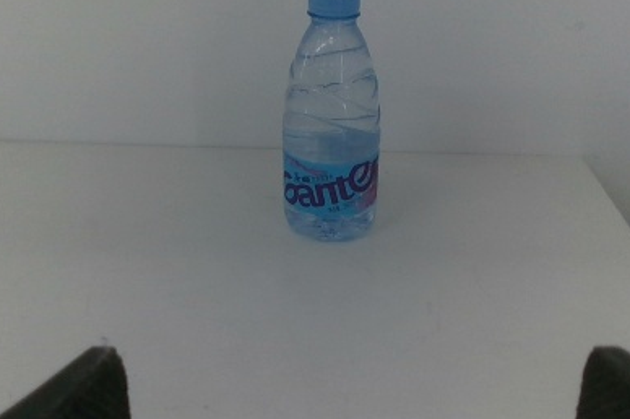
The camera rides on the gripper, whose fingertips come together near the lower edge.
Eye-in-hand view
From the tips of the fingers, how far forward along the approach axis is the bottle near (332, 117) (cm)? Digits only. 36.6
